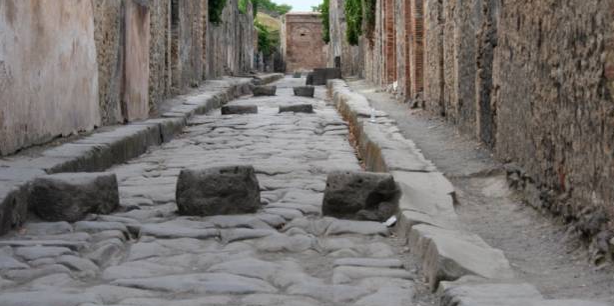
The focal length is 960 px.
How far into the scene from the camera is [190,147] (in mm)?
10849

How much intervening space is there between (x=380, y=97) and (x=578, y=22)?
1431cm

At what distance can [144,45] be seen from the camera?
42.9ft

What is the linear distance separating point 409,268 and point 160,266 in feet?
3.99

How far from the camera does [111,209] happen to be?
6125mm

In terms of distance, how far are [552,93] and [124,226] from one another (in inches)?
103

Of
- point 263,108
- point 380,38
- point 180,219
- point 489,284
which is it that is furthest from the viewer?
point 380,38

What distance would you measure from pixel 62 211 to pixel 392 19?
16.2 meters

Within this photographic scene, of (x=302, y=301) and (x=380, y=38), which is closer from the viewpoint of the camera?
(x=302, y=301)

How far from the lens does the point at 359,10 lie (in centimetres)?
2878

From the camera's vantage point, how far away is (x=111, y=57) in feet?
37.3

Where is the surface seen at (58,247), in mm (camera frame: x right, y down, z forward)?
(-1291, 490, 5005)

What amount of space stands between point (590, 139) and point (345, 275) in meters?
1.39

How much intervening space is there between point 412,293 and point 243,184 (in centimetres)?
213

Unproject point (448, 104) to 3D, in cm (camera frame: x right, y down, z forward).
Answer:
(177, -60, 1200)

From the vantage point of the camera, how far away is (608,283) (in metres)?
4.07

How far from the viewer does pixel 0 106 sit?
7398mm

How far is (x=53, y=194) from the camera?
230 inches

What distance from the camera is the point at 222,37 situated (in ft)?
99.5

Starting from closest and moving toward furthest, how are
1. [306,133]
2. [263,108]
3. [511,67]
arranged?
[511,67] < [306,133] < [263,108]

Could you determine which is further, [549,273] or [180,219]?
[180,219]

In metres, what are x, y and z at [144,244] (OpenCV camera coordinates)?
(-0.88, 0.49, 5.19)

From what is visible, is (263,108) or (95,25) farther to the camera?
(263,108)
